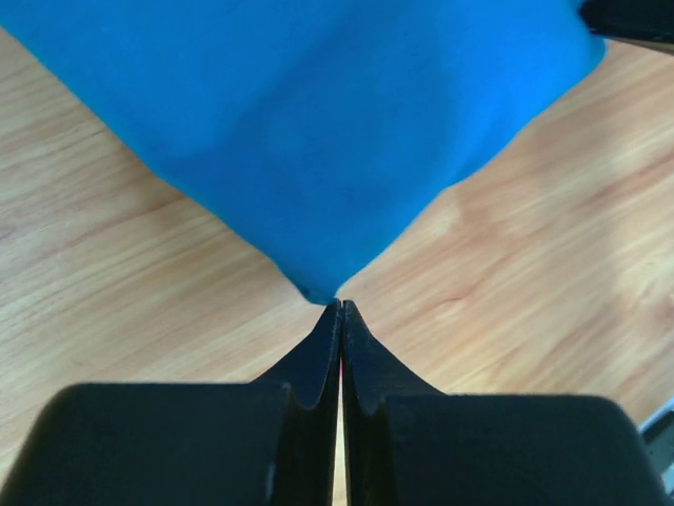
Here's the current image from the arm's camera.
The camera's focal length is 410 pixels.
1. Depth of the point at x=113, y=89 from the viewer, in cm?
10cm
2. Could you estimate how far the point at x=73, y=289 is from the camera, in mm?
134mm
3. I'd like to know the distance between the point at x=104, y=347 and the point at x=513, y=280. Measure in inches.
8in
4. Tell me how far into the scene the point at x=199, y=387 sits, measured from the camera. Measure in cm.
3cm
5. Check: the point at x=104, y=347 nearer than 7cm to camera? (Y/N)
N
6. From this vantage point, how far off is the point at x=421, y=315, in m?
0.21m
